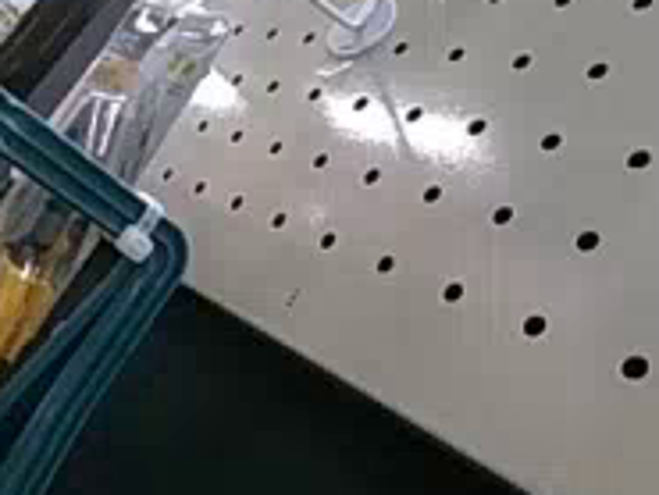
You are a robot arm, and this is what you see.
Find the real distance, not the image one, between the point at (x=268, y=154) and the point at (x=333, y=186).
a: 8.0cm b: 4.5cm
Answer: b
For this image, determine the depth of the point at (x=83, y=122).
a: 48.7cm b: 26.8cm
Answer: b
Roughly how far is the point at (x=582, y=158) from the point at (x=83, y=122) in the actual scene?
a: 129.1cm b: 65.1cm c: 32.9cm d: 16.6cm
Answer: d
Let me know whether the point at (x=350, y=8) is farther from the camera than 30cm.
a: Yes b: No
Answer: a
